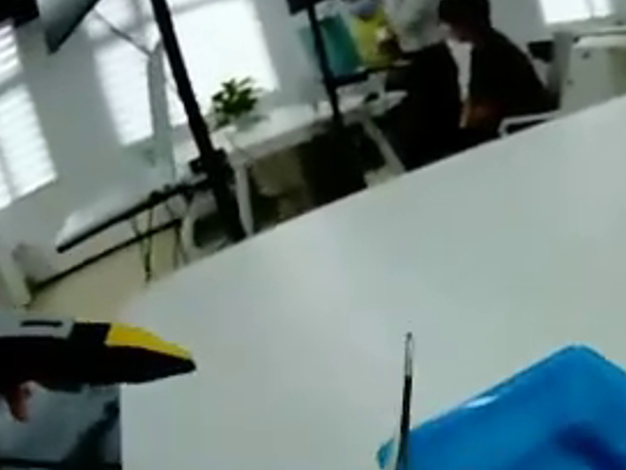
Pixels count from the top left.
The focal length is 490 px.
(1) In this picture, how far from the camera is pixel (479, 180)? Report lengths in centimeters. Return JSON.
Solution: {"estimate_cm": 67.4}
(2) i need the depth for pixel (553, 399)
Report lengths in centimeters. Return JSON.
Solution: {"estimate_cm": 22.0}
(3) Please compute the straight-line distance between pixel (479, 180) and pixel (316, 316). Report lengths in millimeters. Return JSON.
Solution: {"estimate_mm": 358}
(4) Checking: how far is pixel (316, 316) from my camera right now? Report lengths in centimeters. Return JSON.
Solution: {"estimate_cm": 45.8}
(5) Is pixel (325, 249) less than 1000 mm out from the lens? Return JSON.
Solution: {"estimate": true}
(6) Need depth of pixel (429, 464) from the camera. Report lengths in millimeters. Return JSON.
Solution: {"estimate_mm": 209}
